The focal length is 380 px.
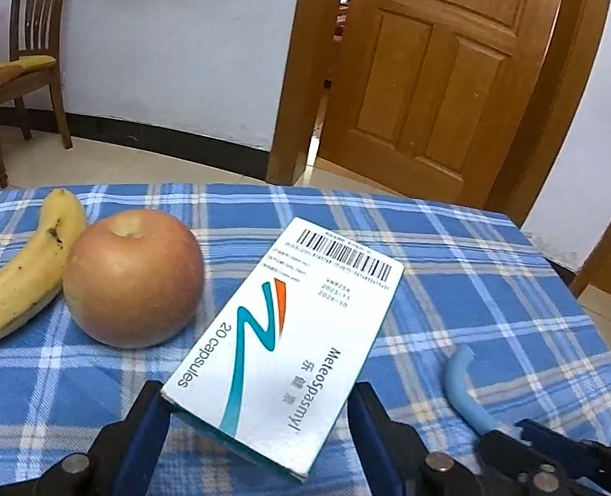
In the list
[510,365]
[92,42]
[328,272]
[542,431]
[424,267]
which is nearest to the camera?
[328,272]

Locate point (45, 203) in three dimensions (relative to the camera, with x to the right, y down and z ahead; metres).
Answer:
(-0.175, -0.036, 0.214)

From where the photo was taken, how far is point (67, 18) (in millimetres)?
1180

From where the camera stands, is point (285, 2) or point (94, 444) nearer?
point (94, 444)

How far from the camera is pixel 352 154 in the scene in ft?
5.405

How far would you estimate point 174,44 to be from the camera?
122.0 cm

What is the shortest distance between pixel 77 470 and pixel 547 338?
32.0 centimetres

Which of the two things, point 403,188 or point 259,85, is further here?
point 403,188

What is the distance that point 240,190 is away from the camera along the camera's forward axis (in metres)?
0.315

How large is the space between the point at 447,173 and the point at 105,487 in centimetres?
161.0

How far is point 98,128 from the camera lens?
150.1cm

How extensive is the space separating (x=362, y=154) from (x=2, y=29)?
1.858 metres

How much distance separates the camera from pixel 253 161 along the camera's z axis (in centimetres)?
143.7

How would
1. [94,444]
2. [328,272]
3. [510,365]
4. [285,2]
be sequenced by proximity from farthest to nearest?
1. [285,2]
2. [510,365]
3. [328,272]
4. [94,444]

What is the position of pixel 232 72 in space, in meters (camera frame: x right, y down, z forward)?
(-0.247, -0.642, 1.253)

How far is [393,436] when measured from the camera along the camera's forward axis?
85 millimetres

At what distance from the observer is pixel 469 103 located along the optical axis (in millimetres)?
1317

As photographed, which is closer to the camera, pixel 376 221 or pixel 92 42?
pixel 376 221

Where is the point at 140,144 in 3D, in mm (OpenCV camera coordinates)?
(-704, -470, 1505)

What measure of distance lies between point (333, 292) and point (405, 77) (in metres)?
1.503

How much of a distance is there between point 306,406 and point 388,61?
5.115 feet

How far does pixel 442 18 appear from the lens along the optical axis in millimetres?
1196

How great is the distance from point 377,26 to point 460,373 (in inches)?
59.04
